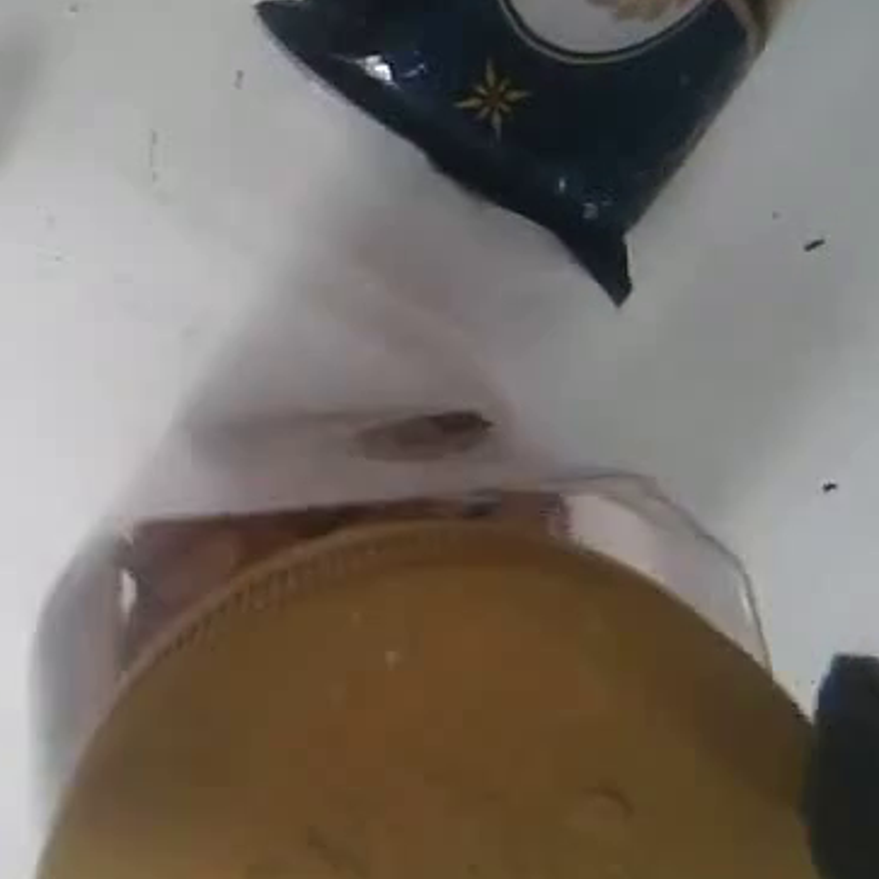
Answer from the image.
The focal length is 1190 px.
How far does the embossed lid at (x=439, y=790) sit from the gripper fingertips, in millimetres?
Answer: 9
